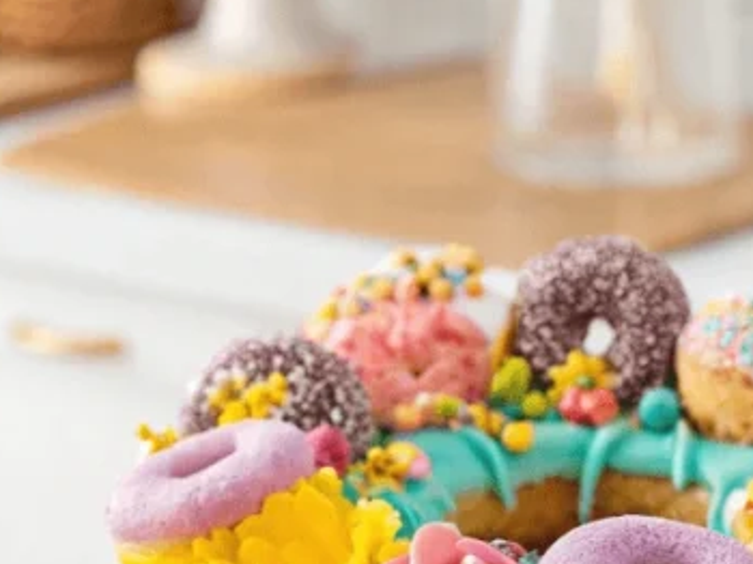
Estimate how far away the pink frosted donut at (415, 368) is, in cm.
138.2
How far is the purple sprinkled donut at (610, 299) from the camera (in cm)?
139.4
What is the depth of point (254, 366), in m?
1.325
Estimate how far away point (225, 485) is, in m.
1.269
